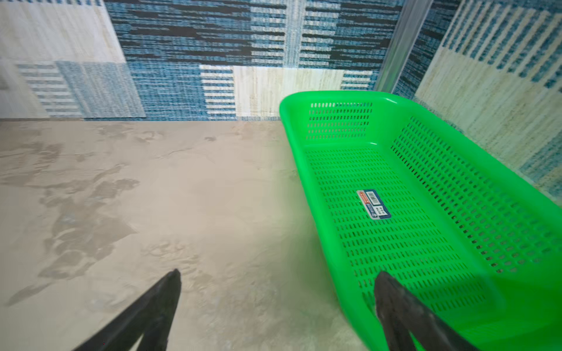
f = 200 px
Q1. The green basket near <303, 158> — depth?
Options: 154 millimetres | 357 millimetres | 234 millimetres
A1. 234 millimetres

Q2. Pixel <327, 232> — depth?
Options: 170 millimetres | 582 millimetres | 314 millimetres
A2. 170 millimetres

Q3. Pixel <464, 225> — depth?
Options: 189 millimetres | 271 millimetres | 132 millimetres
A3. 271 millimetres

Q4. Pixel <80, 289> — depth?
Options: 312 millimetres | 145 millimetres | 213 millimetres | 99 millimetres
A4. 213 millimetres

